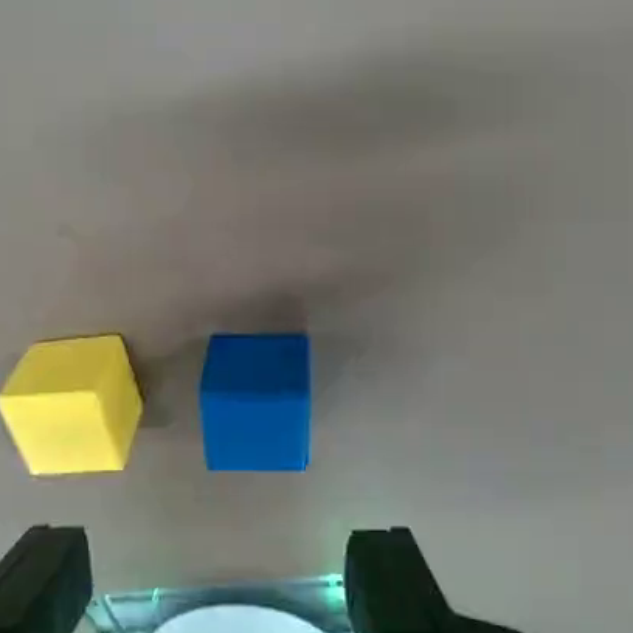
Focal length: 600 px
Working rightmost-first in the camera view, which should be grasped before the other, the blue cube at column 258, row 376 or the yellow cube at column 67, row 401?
the blue cube

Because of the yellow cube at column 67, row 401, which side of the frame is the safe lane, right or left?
right

